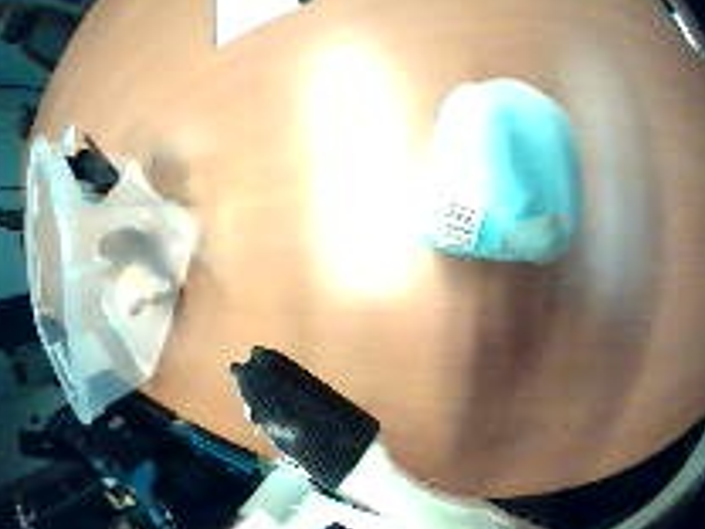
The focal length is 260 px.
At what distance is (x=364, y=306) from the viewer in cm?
25.3

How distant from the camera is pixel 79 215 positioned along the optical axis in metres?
0.139

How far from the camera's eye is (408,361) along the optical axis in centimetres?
25.2

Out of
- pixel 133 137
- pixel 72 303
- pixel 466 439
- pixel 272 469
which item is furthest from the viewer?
pixel 272 469

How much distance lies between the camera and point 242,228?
0.274 m

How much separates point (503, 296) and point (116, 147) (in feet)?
2.105

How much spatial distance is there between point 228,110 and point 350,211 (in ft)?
0.647

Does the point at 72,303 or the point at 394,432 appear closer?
the point at 72,303

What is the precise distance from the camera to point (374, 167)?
0.225m

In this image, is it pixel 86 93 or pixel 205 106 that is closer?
pixel 205 106

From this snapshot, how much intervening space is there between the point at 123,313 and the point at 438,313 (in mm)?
350

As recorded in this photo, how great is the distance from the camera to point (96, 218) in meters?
0.159

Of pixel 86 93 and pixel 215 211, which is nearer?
pixel 215 211

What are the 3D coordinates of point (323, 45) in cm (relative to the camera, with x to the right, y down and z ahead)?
(-1.8, -22.4, 20.9)

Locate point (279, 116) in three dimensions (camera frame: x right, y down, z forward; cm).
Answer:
(-7.1, -15.7, 23.6)

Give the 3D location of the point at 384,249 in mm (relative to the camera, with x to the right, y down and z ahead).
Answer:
(30, -14, 238)

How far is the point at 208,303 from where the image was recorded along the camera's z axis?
1.028 ft

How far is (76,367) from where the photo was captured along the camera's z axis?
0.178 m

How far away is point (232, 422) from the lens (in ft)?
1.156

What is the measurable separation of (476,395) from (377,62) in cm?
33.6

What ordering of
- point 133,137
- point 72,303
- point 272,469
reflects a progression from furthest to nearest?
point 272,469
point 133,137
point 72,303

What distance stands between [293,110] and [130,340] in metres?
0.370

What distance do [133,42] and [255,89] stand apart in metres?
0.414
